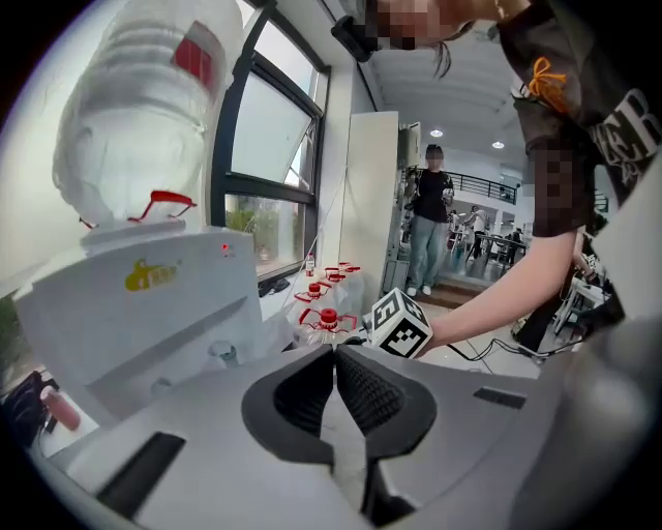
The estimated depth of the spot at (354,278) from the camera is 1230 millimeters.
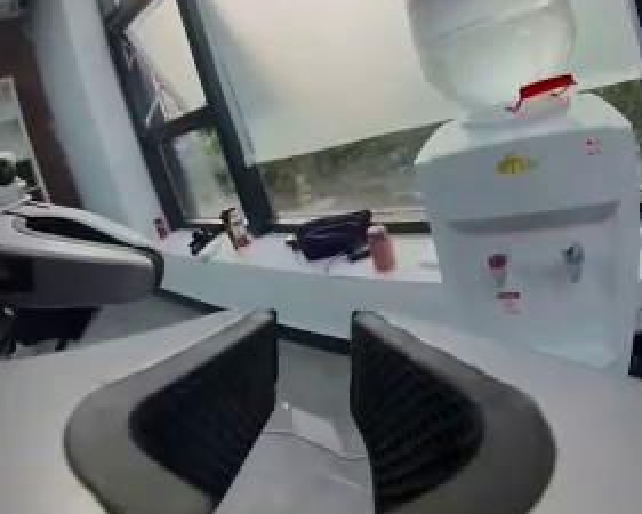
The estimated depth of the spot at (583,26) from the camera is 668 millimeters.
